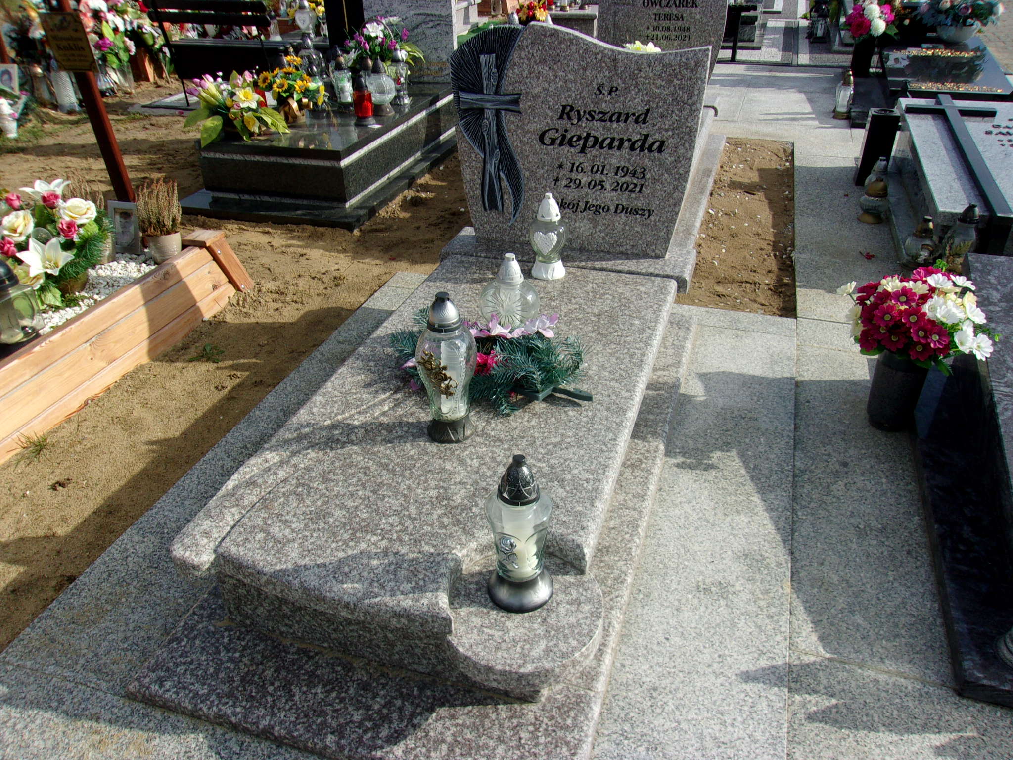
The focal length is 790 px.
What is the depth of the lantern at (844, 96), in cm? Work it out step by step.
Endpoints: (848, 68), (839, 119)
Actual span ~ 35.6 cm
Apparent span = sqrt((848 - 839)**2 + (119 - 68)**2) = 52 px
Depth = focal length * actual span / apparent span = 790 * 35.6 / 52 = 540.8 cm
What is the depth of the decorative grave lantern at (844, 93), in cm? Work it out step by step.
Endpoints: (849, 68), (839, 119)
Actual span ~ 35.6 cm
Apparent span = sqrt((849 - 839)**2 + (119 - 68)**2) = 52 px
Depth = focal length * actual span / apparent span = 790 * 35.6 / 52 = 540.8 cm
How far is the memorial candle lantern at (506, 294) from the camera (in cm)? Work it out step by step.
Endpoints: (507, 252), (507, 325)
Actual span ~ 20.7 cm
Apparent span = 325 - 252 = 73 px
Depth = focal length * actual span / apparent span = 790 * 20.7 / 73 = 224.0 cm
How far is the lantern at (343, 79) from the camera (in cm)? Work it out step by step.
Endpoints: (338, 54), (346, 111)
Actual span ~ 31.6 cm
Apparent span = sqrt((346 - 338)**2 + (111 - 54)**2) = 58 px
Depth = focal length * actual span / apparent span = 790 * 31.6 / 58 = 430.4 cm
